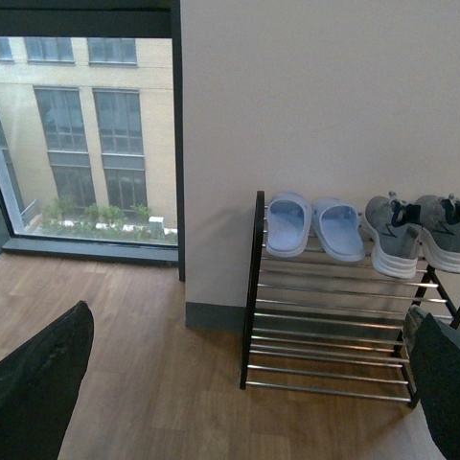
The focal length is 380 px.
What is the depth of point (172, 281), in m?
1.470
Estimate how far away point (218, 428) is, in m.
0.972
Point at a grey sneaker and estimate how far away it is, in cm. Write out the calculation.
Position in the image: (390, 220)
Opposite edges: (385, 274), (395, 194)
Span in pixels = sqrt((395 - 385)^2 + (274 - 194)^2) = 81 px
True span: about 17.0 cm
Distance from the camera = focal length * true span / span in pixels = 380 * 17.0 / 81 = 79.8 cm
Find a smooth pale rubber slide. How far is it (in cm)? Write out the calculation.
Position in the image: (335, 220)
Opposite edges: (330, 197), (341, 259)
Span in pixels = sqrt((341 - 330)^2 + (259 - 197)^2) = 63 px
True span: about 14.3 cm
Distance from the camera = focal length * true span / span in pixels = 380 * 14.3 / 63 = 86.3 cm
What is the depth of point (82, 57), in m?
1.206
